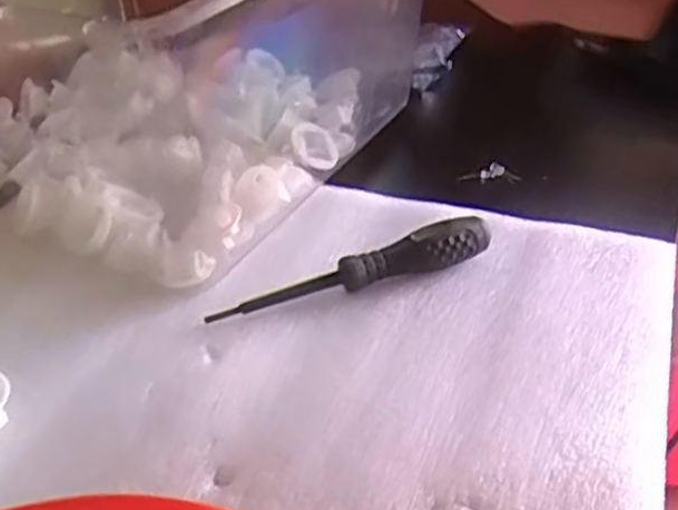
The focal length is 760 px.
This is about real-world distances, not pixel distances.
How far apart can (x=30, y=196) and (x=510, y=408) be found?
28.8cm

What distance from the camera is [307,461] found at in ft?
0.949

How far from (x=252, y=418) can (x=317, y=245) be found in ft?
0.424

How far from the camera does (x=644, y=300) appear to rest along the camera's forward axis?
0.358 m

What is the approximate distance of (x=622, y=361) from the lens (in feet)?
1.068

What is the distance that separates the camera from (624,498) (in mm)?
270

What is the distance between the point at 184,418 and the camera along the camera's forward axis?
312mm

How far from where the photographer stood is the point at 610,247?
39.3cm

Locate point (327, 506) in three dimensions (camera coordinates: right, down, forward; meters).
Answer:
(-0.004, 0.091, 0.273)

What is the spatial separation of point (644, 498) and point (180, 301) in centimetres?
22.5

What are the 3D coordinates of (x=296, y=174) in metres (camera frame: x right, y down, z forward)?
(-0.025, -0.048, 0.452)

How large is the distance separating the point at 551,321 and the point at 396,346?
73 millimetres

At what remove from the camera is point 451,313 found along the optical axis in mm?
358

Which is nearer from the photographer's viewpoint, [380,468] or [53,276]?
[380,468]

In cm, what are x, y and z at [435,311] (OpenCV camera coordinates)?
(4.6, 2.7, 36.0)

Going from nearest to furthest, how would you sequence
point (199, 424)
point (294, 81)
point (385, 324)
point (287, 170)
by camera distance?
point (199, 424)
point (385, 324)
point (287, 170)
point (294, 81)

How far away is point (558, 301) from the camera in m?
0.361

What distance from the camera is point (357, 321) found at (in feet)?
1.169

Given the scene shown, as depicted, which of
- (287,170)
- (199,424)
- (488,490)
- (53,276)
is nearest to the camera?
(488,490)

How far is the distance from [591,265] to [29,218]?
30.3 cm

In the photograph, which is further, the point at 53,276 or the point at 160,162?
the point at 160,162

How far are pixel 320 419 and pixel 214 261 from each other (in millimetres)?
121

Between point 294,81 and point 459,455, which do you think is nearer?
point 459,455
